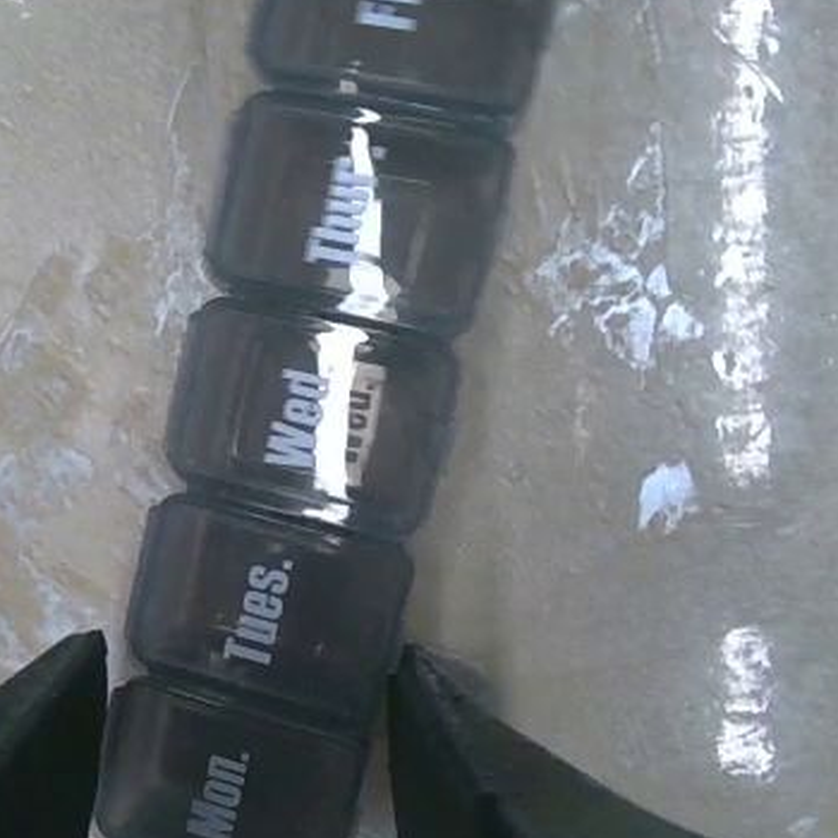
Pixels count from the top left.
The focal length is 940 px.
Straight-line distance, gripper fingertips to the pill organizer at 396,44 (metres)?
About 0.092 metres.
